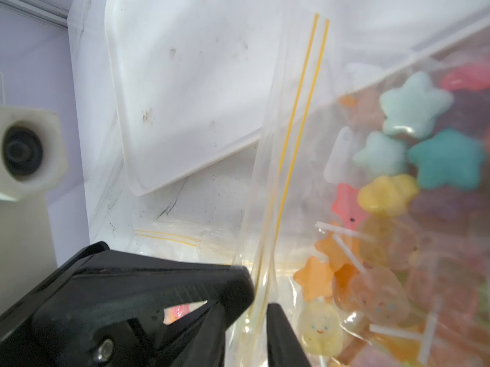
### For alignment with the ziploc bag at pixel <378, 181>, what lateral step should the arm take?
61 mm to the right.

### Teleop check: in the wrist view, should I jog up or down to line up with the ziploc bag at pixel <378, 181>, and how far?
47 mm up.

